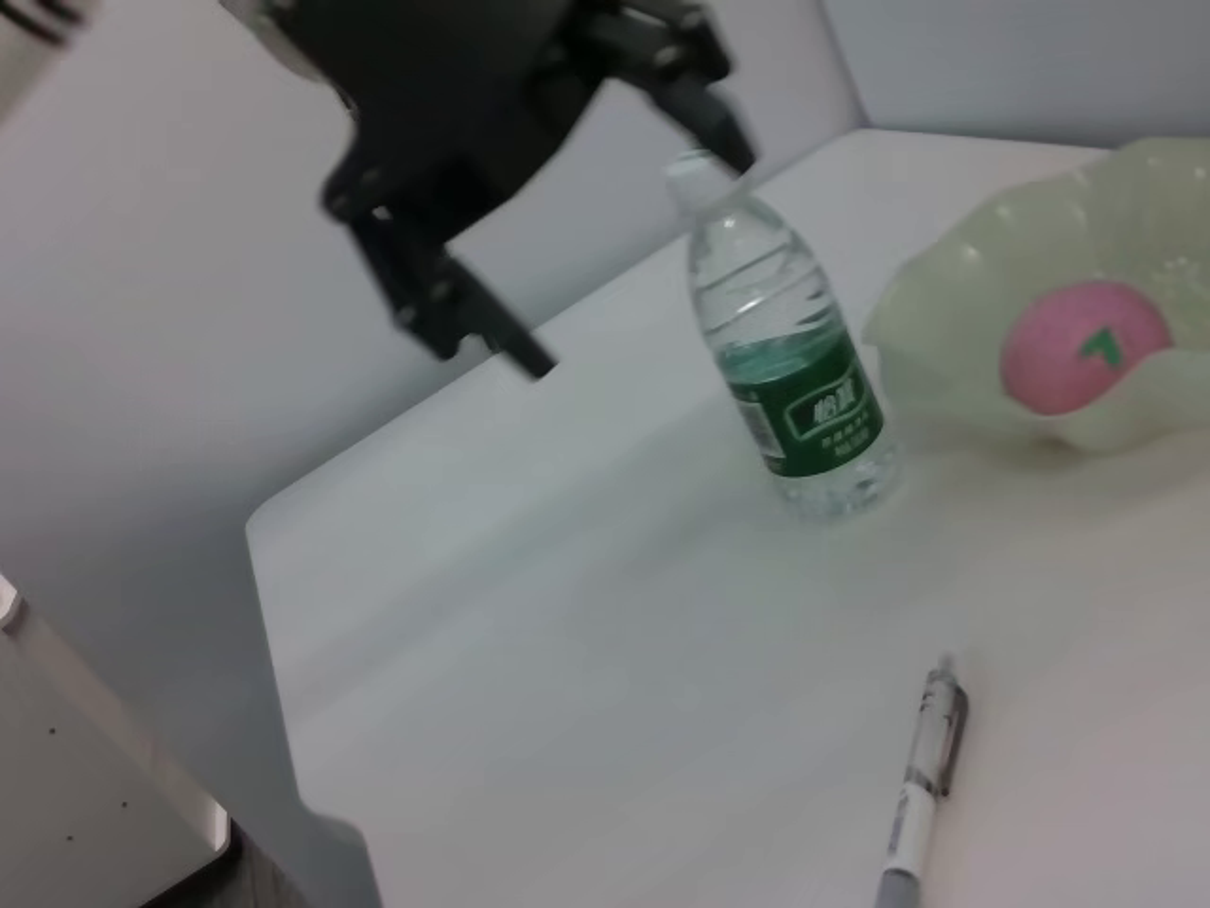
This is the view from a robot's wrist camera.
Depth to the bottle, please. No need to be exact.
0.49 m
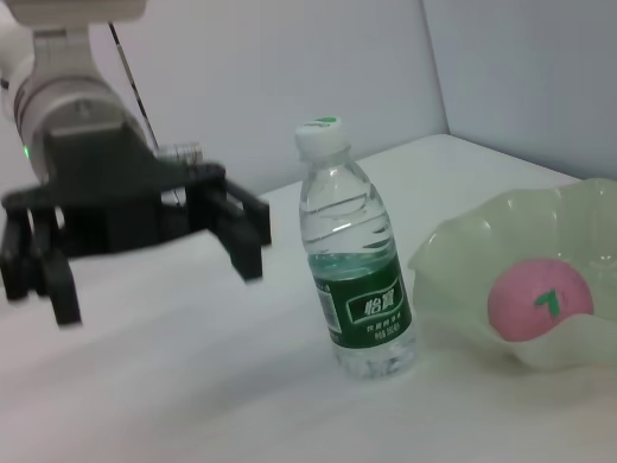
Depth to the bottle, please. No need to be exact.
0.45 m
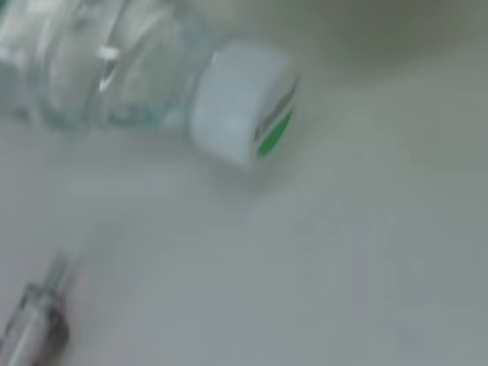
Depth to the white cap, please. No need to be exact.
0.28 m
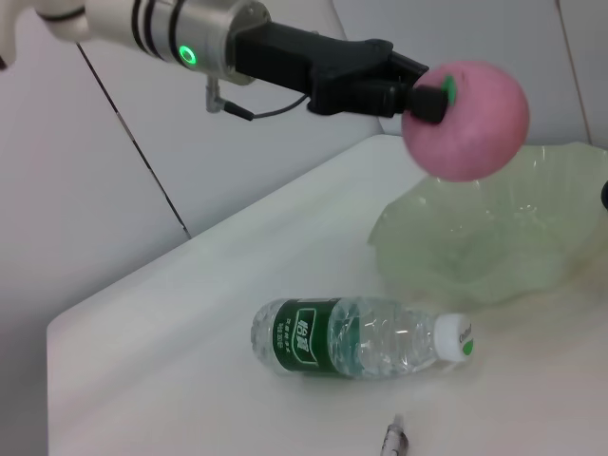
Depth to the bottle, please. No need to be exact.
0.42 m
